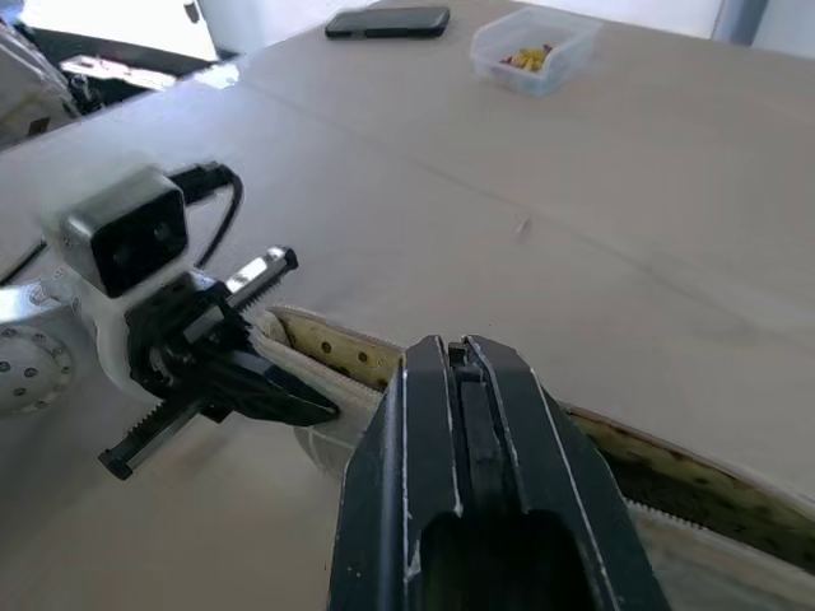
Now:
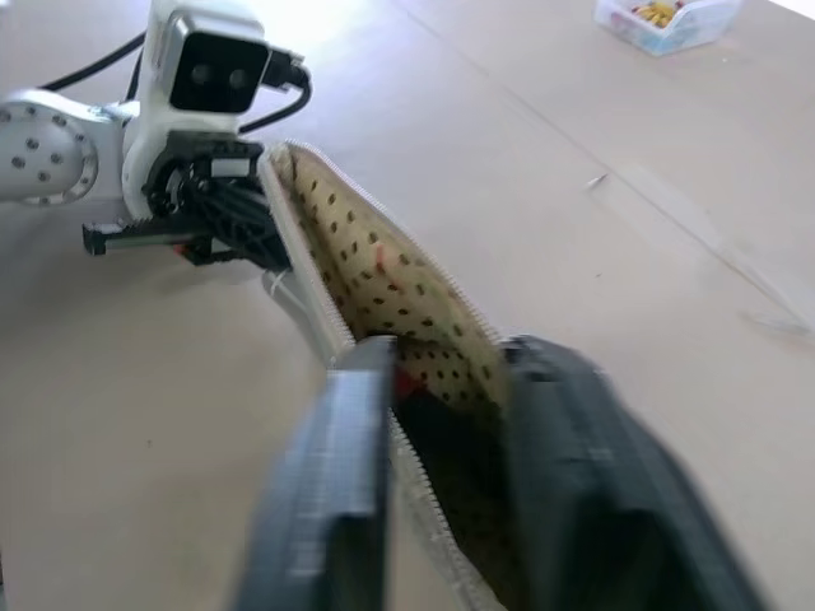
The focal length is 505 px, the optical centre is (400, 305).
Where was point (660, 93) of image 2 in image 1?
[553, 129]
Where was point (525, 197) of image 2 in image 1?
[461, 259]
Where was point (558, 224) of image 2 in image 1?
[498, 278]
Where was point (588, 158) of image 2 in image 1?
[508, 206]
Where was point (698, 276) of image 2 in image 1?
[637, 294]
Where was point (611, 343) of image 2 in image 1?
[580, 381]
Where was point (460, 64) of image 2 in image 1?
[366, 144]
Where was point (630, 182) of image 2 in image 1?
[552, 220]
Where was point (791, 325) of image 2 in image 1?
[731, 318]
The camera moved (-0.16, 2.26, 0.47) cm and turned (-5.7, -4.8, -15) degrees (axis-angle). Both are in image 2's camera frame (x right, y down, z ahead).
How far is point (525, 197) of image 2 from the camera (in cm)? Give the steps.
Match in image 1: (461, 259)
Lens distortion: small
Corrected for the turn = (461, 259) rotated by (5.7, 4.8, 15) degrees = (522, 231)
Parallax in y = 231 − 197 = 34 px
Pixels from centre = 231 − 305 = -74 px
Depth = (focal length × move down − pixels from centre × move ahead) ÷ parallax = (505 × 2.26 − (-74) × 0.47) ÷ 34 = (1141.3 − (-34.78)) ÷ 34 = 1176.08 ÷ 34 = 34.6 cm
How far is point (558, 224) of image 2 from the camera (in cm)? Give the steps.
Match in image 1: (498, 278)
Lens distortion: small
Corrected for the turn = (498, 278) rotated by (5.7, 4.8, 15) degrees = (554, 259)
Parallax in y = 259 − 224 = 35 px
Pixels from centre = 259 − 305 = -46 px
Depth = (focal length × move down − pixels from centre × move ahead) ÷ parallax = (505 × 2.26 − (-46) × 0.47) ÷ 35 = (1141.3 − (-21.62)) ÷ 35 = 1162.92 ÷ 35 = 33.2 cm
